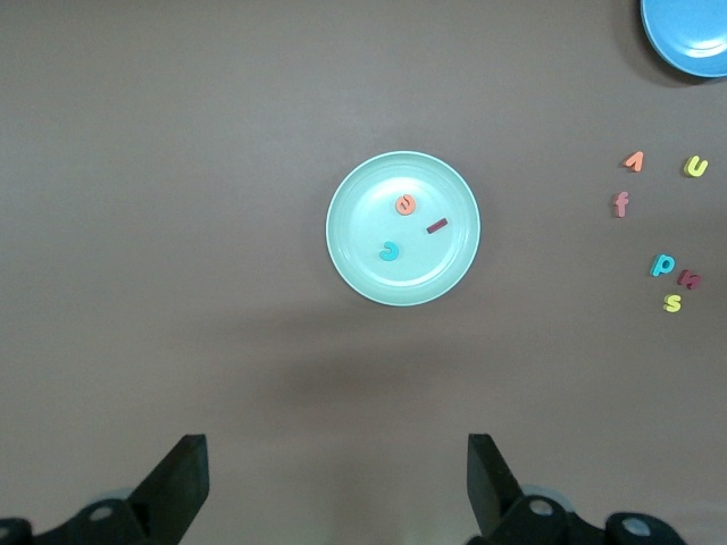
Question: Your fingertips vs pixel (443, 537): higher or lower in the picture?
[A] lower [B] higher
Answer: [B]

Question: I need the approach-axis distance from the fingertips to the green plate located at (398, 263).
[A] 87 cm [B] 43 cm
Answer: [B]

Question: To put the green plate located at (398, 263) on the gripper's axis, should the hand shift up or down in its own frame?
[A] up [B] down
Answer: [A]

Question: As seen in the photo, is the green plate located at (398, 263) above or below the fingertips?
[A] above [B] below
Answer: [A]

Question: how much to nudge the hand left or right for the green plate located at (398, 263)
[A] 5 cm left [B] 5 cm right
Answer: [B]

